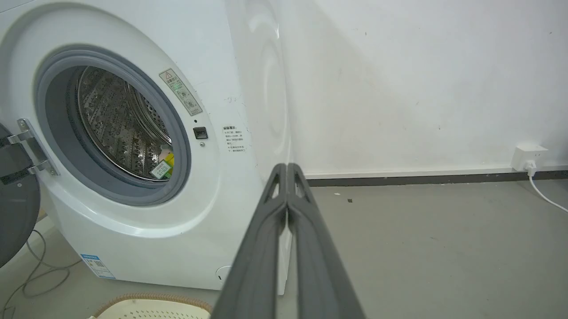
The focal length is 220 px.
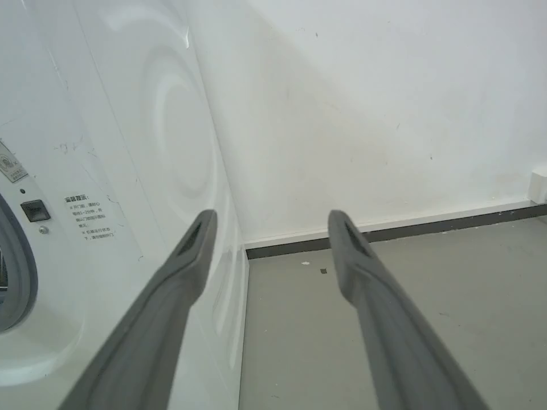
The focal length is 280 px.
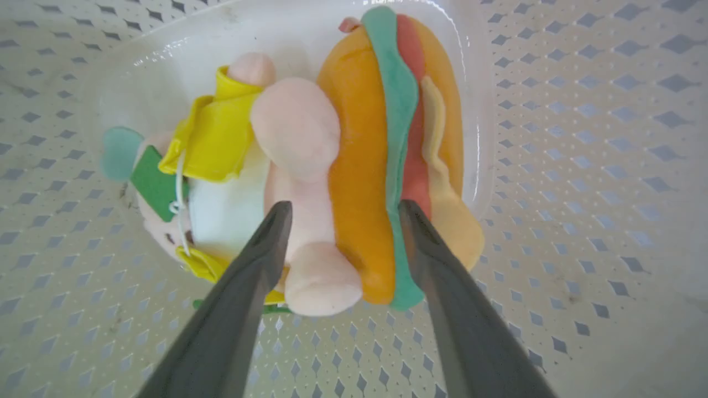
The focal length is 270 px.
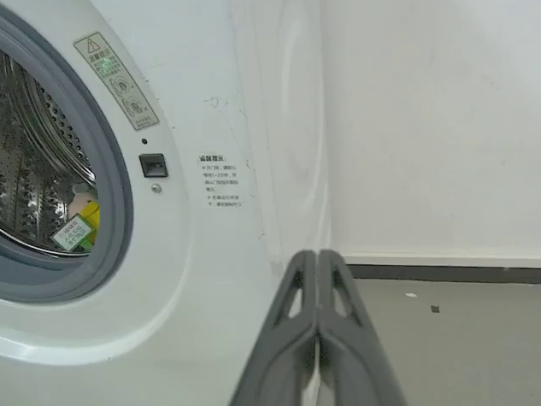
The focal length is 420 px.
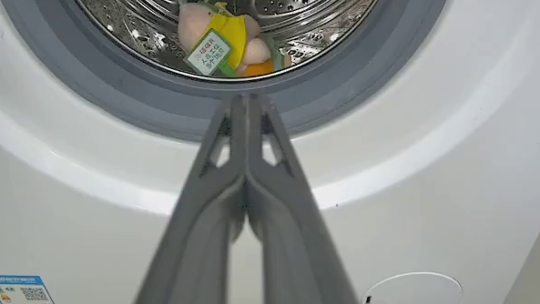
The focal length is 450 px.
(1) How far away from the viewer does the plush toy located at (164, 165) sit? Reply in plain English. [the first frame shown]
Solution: Estimated at 62.1 cm.
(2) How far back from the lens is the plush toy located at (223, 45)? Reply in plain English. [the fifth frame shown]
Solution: I'd say 49.8 cm.
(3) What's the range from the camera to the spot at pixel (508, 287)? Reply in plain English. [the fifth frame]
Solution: I'd say 53.4 cm.
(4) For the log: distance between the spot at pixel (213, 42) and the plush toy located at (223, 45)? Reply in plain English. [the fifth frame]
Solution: Approximately 1.2 cm.
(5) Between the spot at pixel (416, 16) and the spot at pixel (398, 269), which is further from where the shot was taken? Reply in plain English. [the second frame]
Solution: The spot at pixel (398, 269) is deeper.
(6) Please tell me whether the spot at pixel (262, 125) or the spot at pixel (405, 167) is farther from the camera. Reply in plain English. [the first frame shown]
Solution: The spot at pixel (405, 167).
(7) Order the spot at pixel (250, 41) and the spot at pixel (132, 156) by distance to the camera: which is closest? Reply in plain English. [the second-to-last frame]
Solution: That's the spot at pixel (250, 41).
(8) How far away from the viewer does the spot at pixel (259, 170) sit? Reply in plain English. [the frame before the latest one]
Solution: 36.3 cm, roughly.
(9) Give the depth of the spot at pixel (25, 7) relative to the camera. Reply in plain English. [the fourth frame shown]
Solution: Around 35.9 cm.
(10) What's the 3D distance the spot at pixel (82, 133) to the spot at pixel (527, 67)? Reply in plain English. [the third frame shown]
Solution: approx 25.4 cm
